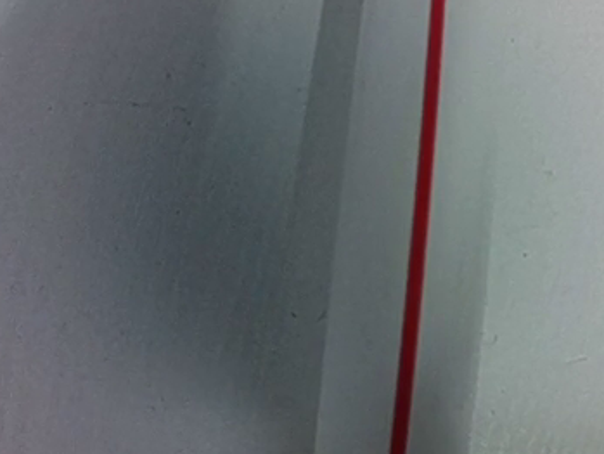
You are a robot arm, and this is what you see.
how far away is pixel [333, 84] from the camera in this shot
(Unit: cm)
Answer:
roughly 11.9 centimetres
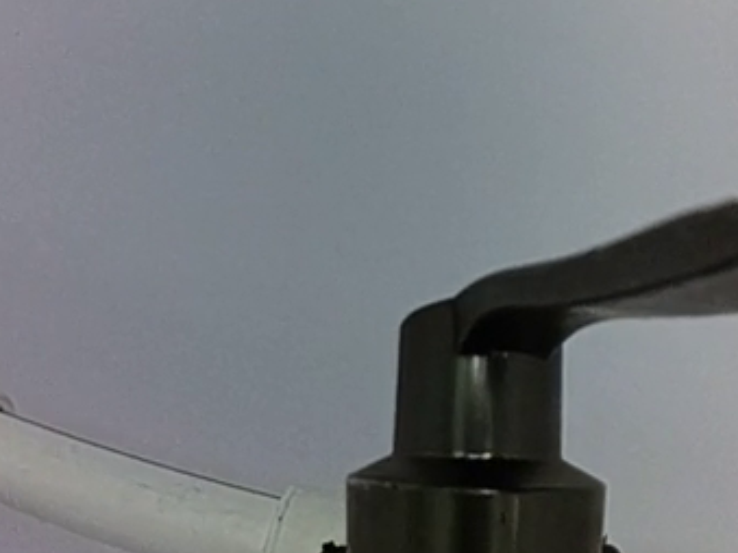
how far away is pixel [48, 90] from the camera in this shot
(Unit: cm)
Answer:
roughly 54.5 centimetres
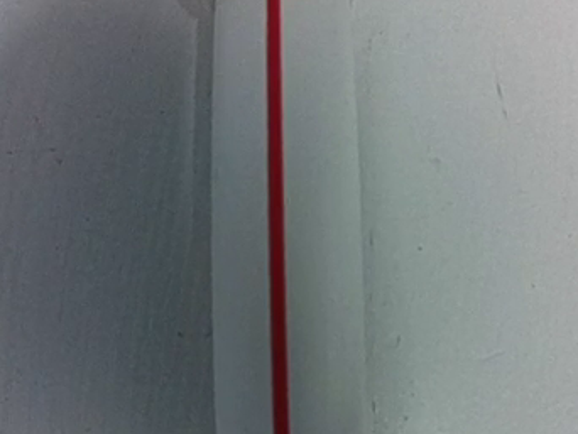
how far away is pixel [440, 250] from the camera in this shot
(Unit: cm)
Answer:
roughly 11.7 centimetres
